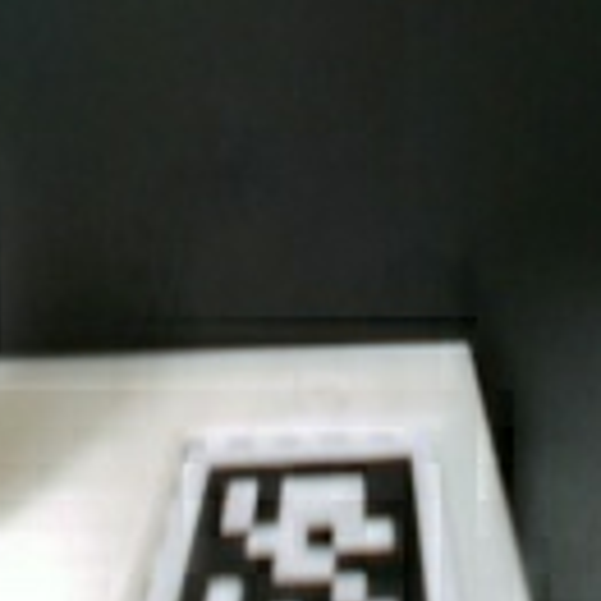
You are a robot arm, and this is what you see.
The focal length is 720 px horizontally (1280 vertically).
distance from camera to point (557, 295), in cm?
It's 8.4 centimeters away.
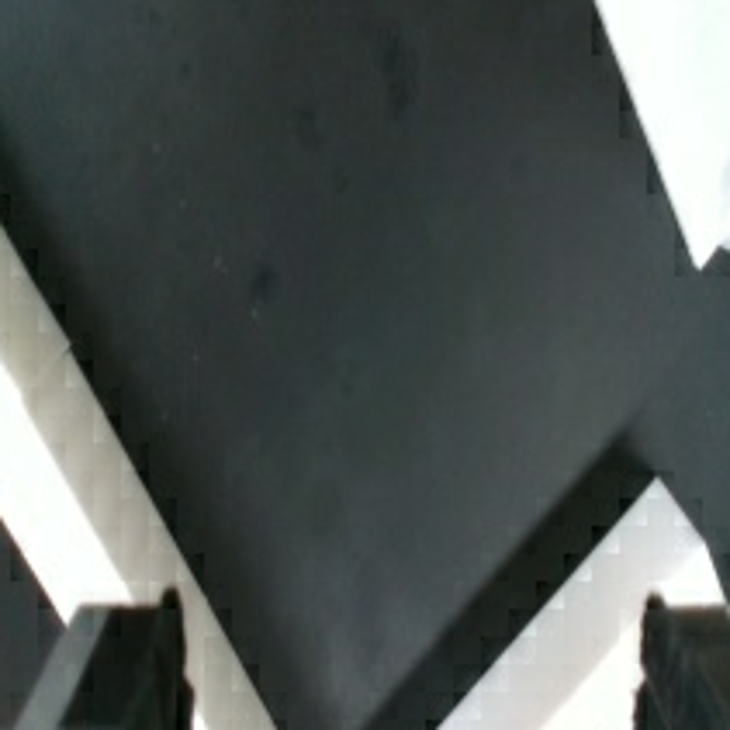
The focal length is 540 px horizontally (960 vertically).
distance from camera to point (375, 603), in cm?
It's 21.0 centimeters away.
